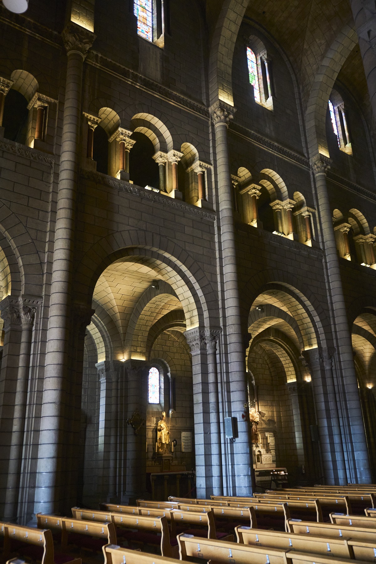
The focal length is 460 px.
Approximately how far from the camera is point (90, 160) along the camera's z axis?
486 inches

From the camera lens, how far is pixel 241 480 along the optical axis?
39.1 ft

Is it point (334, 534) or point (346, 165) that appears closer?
point (334, 534)

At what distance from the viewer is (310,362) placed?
1675 centimetres

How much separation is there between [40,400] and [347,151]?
18581 mm

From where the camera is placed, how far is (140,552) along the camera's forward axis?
144 inches

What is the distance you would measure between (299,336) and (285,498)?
10386 millimetres

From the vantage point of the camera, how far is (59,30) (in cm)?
1298

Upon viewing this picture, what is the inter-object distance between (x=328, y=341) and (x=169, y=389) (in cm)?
829

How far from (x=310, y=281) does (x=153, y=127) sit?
7861mm

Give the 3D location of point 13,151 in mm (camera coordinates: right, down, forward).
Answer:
(-4167, -3118, 10984)

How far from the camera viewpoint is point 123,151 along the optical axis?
13305mm

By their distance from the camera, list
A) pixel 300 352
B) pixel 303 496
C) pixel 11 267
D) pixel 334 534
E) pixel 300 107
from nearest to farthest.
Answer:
1. pixel 334 534
2. pixel 303 496
3. pixel 11 267
4. pixel 300 107
5. pixel 300 352

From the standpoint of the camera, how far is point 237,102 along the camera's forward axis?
1750 cm

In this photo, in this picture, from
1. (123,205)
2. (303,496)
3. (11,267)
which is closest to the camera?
(303,496)

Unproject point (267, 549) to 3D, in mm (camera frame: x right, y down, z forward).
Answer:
(630, 2129, 3660)

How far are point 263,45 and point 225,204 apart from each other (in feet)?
31.0

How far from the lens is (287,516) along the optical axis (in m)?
6.17

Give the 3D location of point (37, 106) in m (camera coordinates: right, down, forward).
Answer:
(-3.90, -4.56, 11.91)

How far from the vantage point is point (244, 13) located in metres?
18.0

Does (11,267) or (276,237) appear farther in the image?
(276,237)

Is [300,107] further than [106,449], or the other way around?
[300,107]

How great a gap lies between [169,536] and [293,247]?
12265 millimetres
